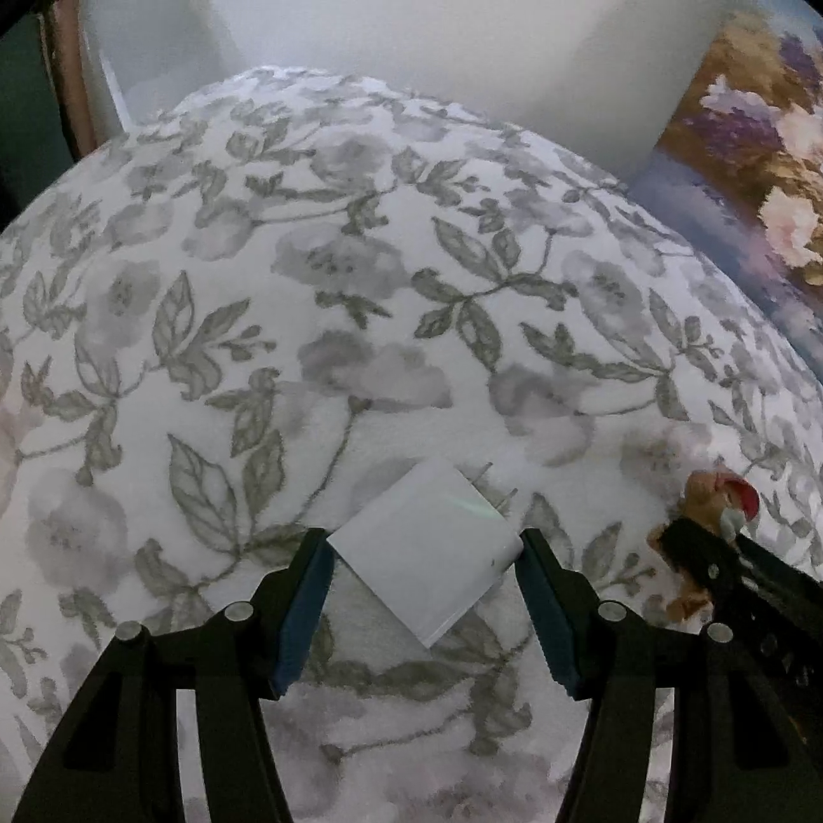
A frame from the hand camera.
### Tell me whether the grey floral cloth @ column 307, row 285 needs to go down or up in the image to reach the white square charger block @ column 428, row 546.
down

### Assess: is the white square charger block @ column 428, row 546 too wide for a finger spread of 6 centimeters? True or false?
false

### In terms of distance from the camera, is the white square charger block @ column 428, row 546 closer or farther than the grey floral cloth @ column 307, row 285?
closer

